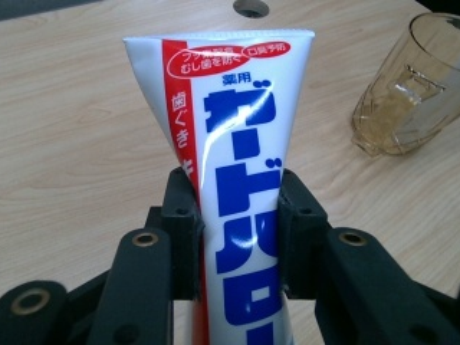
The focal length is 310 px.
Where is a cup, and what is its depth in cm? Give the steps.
Location: (429, 84)
Endpoints: (391, 51), (451, 121)
Apparent size = √((451 - 391)² + (121 - 51)²) = 92 px
Real size ≈ 7.4 cm
Distance from the camera = focal length · real size / apparent size = 310 · 7.4 / 92 = 24.9 cm
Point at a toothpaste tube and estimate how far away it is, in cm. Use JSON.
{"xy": [219, 78], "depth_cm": 8.1}
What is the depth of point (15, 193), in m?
0.245
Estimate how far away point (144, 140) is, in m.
0.283
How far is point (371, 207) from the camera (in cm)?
26.2
